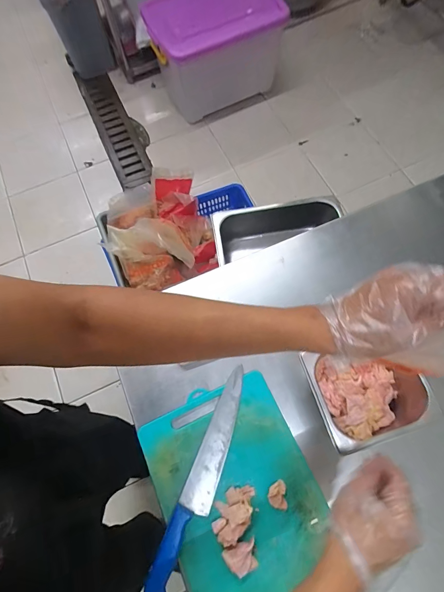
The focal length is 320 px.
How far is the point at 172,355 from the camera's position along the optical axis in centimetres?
33.4

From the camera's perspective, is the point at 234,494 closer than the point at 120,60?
Yes

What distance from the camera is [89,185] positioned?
1.859 metres

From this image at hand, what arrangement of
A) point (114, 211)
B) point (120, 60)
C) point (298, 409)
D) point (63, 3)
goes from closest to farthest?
point (298, 409), point (114, 211), point (63, 3), point (120, 60)

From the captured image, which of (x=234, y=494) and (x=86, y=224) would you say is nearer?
(x=234, y=494)

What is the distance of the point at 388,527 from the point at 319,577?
87 mm

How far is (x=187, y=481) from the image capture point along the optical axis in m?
0.535

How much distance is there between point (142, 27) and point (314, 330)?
6.984 ft

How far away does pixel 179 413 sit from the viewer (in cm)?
58.0

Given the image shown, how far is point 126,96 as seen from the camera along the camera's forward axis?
2.103 meters

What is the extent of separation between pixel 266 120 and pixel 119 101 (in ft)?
2.777

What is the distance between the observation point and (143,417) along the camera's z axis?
23.29 inches

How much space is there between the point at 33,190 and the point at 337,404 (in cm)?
202.5

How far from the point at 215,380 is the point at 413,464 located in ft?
1.724

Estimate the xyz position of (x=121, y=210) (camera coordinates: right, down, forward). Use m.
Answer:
(-0.337, -0.287, 1.062)

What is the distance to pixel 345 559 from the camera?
32.5 cm

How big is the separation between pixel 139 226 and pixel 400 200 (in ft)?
2.186

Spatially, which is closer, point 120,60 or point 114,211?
point 114,211

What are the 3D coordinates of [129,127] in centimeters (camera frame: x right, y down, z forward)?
(-54.6, -99.8, 187.7)

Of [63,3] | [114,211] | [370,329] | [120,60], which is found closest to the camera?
[370,329]

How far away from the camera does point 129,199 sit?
1.044 meters

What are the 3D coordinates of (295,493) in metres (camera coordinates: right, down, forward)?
(0.122, 0.325, 0.524)

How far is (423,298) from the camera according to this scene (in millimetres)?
269
